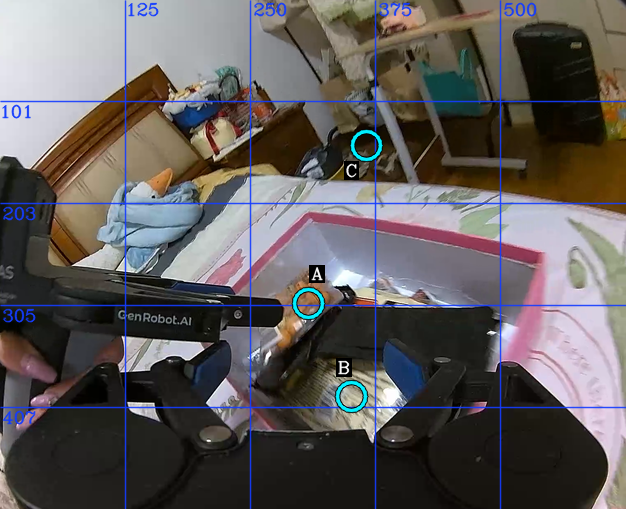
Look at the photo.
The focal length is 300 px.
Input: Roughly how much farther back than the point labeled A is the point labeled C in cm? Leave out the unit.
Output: 143.1
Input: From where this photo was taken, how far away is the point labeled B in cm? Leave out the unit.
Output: 19.4
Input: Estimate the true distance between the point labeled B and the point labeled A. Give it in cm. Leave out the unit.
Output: 9.6
